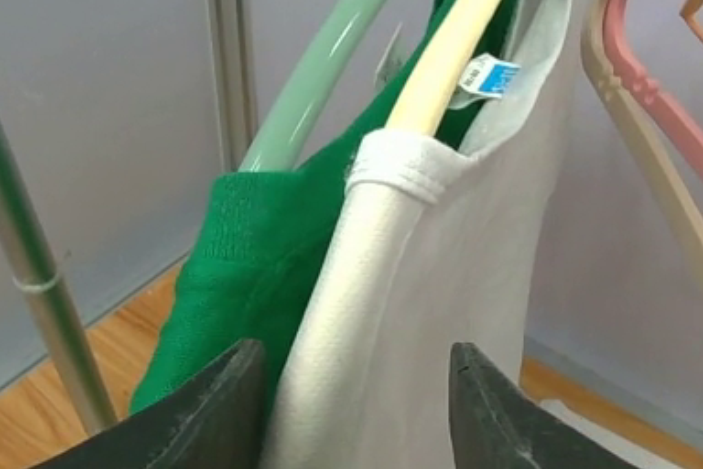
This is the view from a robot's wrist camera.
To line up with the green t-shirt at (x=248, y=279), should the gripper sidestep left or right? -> left
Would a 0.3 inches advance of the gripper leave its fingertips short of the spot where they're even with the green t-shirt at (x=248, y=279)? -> yep
